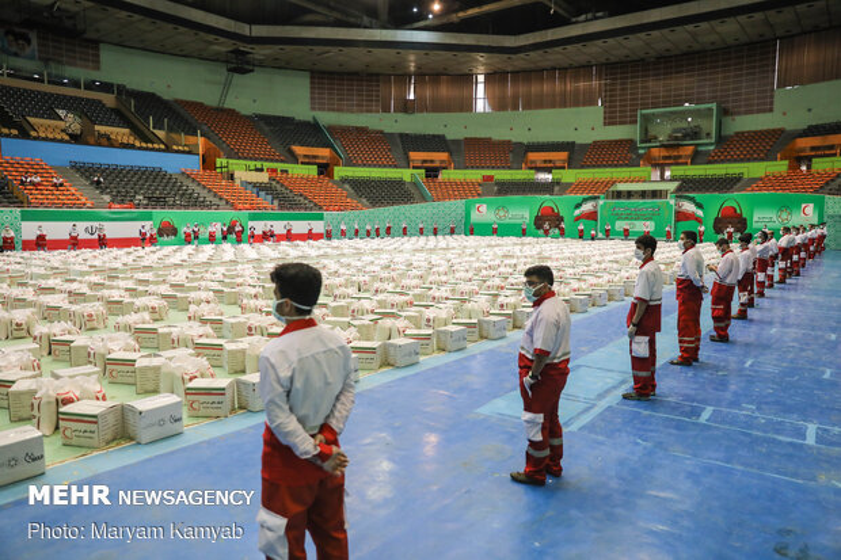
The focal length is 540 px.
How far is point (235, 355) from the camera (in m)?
5.852
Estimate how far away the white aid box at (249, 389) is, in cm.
484.0
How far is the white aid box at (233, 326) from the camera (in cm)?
702.3
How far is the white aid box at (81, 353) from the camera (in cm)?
586.7
